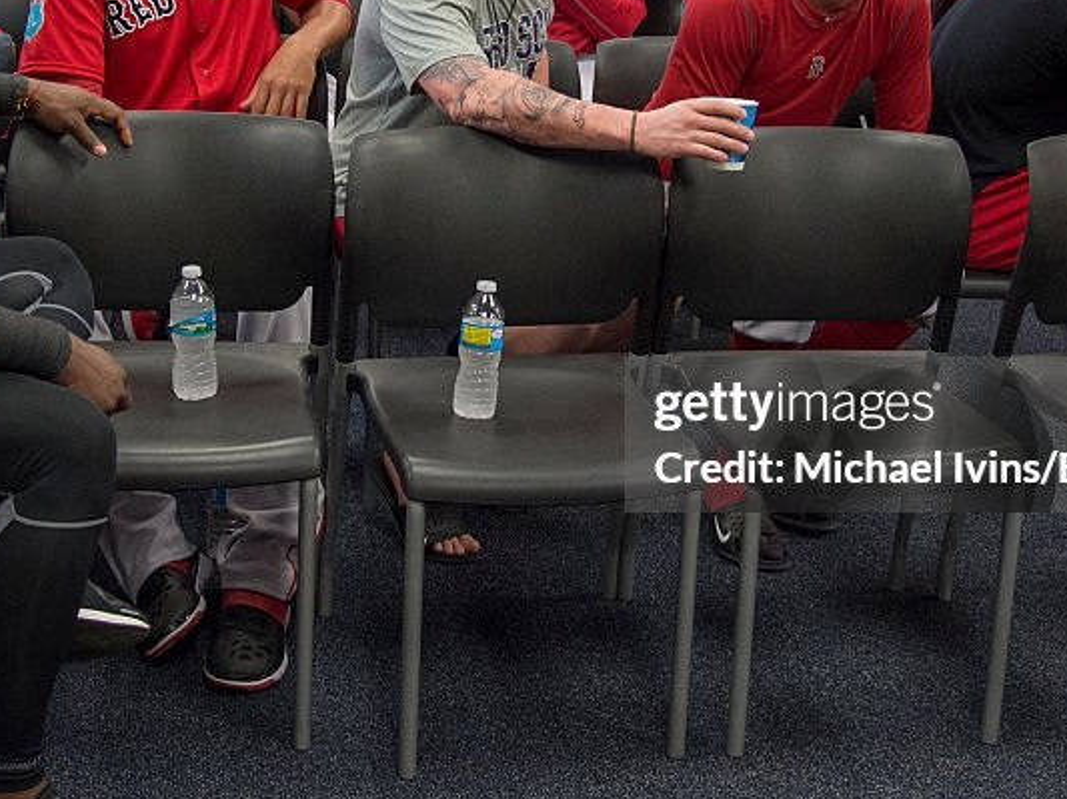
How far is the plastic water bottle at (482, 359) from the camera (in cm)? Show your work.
Opposite edges: (486, 279), (472, 420)
Actual size: about 21.2 cm
Size in the image = sqrt((486 - 472)^2 + (420 - 279)^2) = 142 px
Focal length: about 1540 px
Depth = focal length * actual size / size in the image = 1540 * 21.2 / 142 = 229.9 cm
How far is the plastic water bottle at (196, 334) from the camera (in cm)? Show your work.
Opposite edges: (190, 264), (194, 402)
Actual size: about 20.1 cm
Size in the image = sqrt((194 - 190)^2 + (402 - 264)^2) = 138 px
Depth = focal length * actual size / size in the image = 1540 * 20.1 / 138 = 224.3 cm
